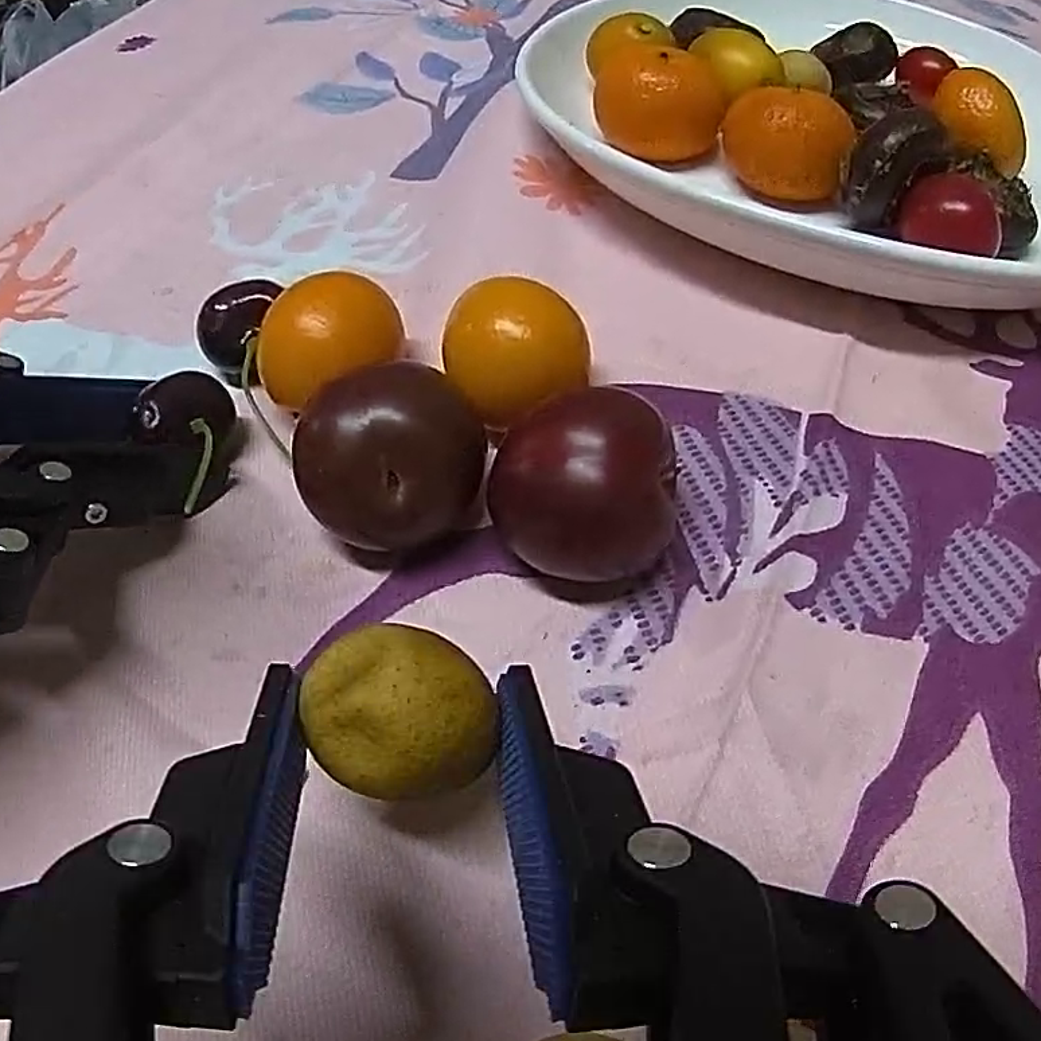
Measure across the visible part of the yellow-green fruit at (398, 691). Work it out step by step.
Actual span: about 2.5 cm
Edge pixels: (398, 624), (398, 800)
Apparent span = 800 - 624 = 176 px
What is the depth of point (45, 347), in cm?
26.1
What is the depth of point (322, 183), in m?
0.297
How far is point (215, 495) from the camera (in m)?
0.203
